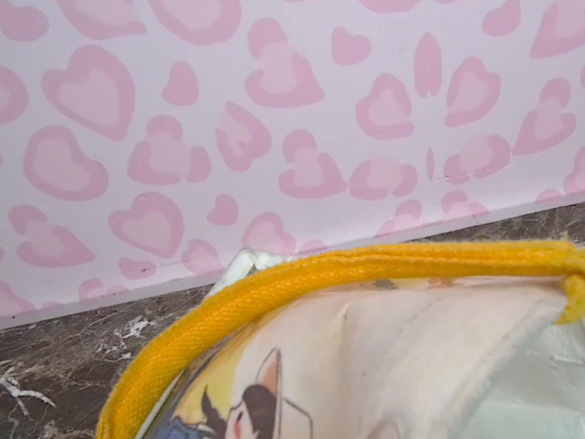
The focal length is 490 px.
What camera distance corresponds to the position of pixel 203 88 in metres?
0.483

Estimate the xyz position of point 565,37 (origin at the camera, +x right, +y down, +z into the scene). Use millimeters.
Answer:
(267, -165, 466)

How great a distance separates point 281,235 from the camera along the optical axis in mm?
566

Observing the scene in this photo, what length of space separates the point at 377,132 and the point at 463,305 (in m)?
0.416

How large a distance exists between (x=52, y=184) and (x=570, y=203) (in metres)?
0.544

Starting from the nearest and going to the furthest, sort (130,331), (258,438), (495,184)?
(258,438), (130,331), (495,184)

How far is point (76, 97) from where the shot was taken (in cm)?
48.5

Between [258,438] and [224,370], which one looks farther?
[224,370]

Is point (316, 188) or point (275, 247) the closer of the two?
point (316, 188)

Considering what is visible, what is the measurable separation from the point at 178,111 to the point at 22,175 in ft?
0.524

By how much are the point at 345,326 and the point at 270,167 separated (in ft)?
1.319

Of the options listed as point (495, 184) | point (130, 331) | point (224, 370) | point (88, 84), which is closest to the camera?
point (224, 370)

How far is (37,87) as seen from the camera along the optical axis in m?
0.480

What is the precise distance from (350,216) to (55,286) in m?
0.332

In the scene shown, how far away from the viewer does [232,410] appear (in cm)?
14.1

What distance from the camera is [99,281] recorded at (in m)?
0.586

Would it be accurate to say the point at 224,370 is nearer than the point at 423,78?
Yes

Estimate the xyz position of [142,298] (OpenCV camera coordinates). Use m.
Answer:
(-0.155, 0.083, 0.551)

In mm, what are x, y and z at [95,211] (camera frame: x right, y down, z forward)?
(-193, -2, 541)

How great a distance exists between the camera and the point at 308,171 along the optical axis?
527mm

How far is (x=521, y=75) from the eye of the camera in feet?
1.586

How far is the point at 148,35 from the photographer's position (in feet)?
1.512

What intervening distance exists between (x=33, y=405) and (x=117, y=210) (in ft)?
0.619
